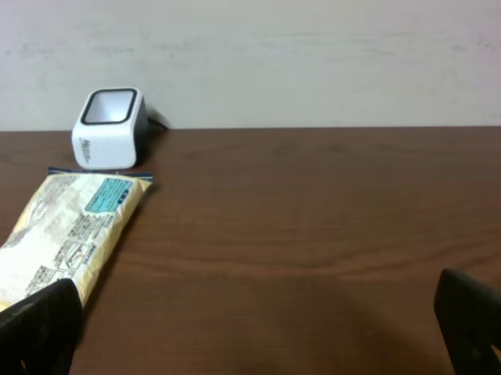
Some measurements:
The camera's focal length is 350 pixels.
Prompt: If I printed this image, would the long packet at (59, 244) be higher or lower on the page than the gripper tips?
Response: higher

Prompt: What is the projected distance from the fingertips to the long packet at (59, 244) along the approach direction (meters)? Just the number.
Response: 0.195

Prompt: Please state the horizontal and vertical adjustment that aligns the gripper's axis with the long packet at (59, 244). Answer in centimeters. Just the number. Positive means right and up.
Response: [-17.9, -11.7]

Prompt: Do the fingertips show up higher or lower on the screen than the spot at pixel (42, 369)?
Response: higher

